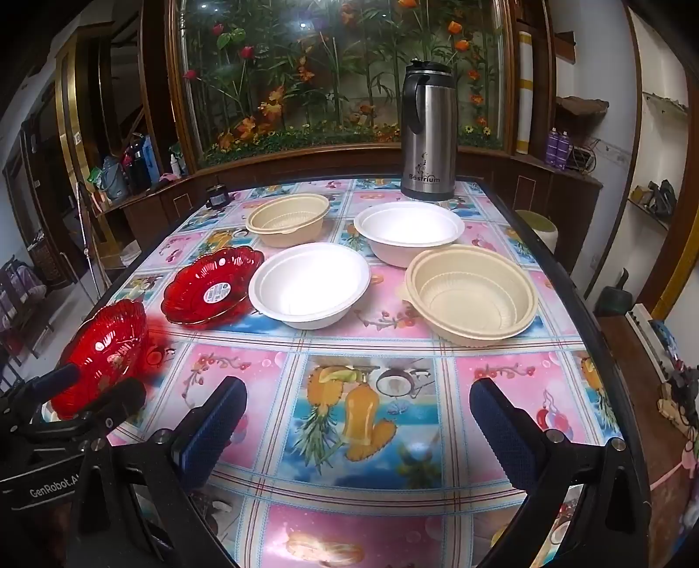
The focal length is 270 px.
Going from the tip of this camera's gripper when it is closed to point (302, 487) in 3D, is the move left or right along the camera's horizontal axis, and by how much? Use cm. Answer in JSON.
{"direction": "left", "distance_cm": 4.0}

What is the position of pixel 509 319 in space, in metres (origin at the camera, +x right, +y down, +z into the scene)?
(0.170, 0.021, 0.265)

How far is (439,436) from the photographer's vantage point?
0.185 meters

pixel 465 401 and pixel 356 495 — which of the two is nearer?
pixel 356 495

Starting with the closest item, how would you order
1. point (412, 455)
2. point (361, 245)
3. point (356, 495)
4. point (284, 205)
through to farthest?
1. point (356, 495)
2. point (412, 455)
3. point (361, 245)
4. point (284, 205)

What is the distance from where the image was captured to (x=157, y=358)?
25.9 centimetres

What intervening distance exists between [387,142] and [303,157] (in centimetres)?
42.7

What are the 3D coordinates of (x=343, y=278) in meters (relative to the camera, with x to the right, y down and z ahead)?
(-0.015, -0.026, 0.307)

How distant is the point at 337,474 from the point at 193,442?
138mm

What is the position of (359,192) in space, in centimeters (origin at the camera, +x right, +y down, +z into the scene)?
(0.7, -25.0, 58.4)

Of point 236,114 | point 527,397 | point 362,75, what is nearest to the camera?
point 527,397

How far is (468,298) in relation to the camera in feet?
0.987

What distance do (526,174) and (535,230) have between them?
0.337 metres

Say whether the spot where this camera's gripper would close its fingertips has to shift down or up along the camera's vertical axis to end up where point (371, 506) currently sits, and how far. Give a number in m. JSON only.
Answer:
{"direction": "down", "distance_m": 0.106}

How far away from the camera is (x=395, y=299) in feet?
1.022

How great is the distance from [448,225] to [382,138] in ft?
3.498

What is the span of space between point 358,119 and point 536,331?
4.292 feet

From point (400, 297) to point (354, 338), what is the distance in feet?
0.265

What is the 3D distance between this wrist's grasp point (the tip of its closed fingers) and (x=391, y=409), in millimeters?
100

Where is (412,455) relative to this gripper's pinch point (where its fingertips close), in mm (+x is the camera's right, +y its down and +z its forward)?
(40, 80, 46)

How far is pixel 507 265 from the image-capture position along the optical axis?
0.279 m

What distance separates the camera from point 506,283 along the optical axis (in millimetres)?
281

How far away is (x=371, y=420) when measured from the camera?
202 millimetres

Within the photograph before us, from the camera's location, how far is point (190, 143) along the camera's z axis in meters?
1.135

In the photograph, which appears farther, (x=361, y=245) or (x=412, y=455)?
(x=361, y=245)

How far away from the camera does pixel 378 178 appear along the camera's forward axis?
655mm
